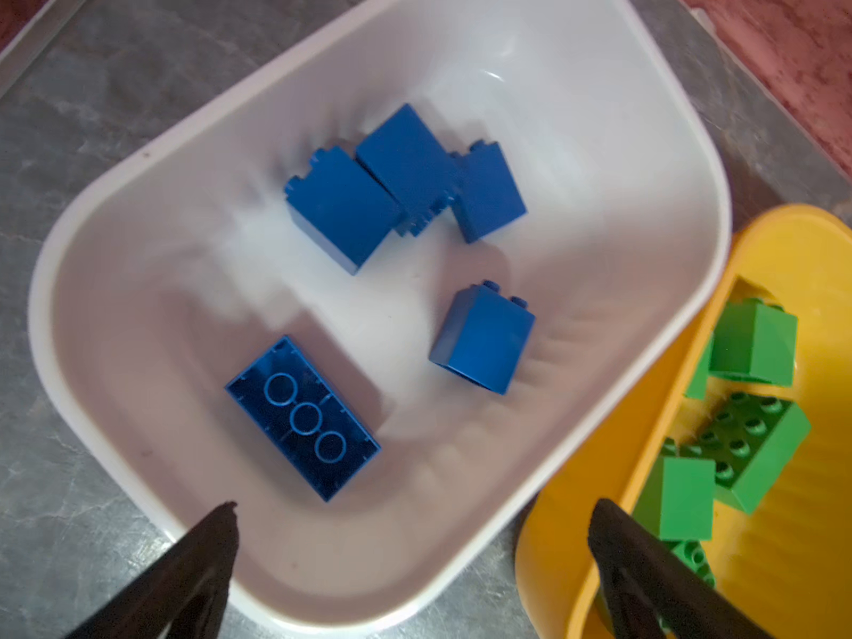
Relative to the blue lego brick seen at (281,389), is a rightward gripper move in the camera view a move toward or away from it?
away from

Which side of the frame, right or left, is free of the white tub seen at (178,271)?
right

